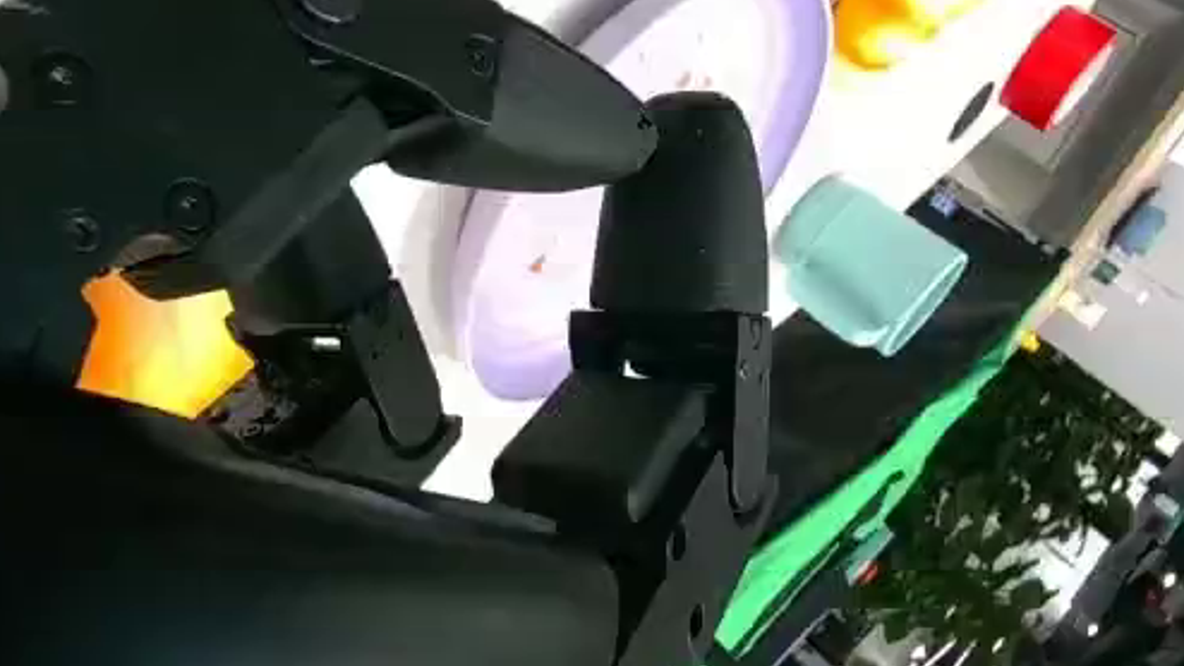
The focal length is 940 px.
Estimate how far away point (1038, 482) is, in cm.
404.1
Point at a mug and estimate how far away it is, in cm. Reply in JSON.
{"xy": [868, 262], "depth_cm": 55.3}
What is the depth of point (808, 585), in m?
1.40
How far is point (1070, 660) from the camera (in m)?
4.42
